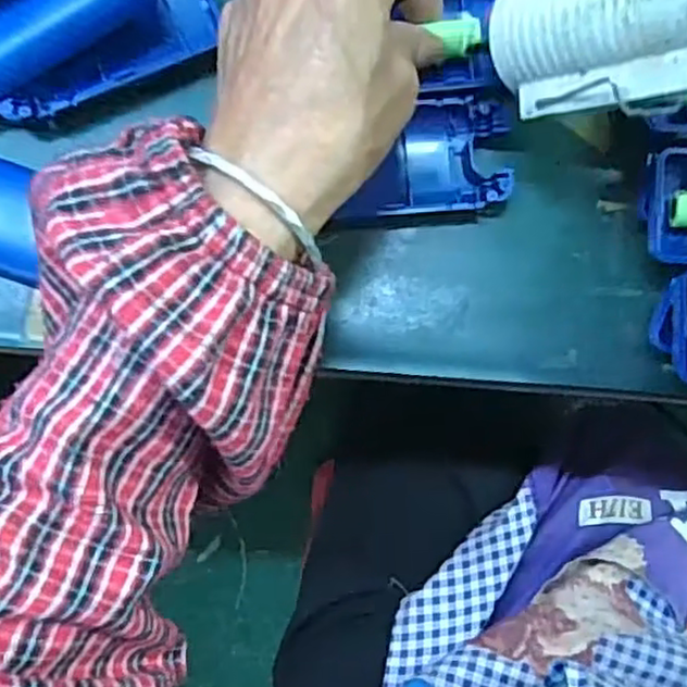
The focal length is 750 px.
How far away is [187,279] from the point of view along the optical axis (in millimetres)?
231

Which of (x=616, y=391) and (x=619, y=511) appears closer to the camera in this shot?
(x=616, y=391)

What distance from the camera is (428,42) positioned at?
31.2cm

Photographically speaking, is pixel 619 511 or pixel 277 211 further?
pixel 619 511

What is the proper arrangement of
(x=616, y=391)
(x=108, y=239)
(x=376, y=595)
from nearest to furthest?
1. (x=108, y=239)
2. (x=616, y=391)
3. (x=376, y=595)

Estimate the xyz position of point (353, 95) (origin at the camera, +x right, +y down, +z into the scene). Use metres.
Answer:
(0.005, -0.073, 0.240)

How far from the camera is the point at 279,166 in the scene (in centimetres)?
23.9

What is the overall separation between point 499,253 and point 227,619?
80.9 cm

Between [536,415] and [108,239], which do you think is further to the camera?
[536,415]

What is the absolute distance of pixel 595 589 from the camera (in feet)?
1.287

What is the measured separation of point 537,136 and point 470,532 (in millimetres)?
227

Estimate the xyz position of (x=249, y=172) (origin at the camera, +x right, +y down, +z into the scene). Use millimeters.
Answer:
(-26, -49, 239)

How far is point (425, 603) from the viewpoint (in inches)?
16.05

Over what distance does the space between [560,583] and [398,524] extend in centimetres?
10.4

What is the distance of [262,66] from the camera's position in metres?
0.244

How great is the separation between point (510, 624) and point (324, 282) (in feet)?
0.763

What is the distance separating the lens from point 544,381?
308mm

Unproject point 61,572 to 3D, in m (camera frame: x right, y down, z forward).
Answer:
(-0.085, 0.072, 0.235)

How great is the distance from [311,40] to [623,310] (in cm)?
16.4

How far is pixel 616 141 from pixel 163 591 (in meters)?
0.837

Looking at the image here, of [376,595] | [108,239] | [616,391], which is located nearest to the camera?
[108,239]

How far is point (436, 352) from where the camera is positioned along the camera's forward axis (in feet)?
1.031

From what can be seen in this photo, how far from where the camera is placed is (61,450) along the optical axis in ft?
0.756
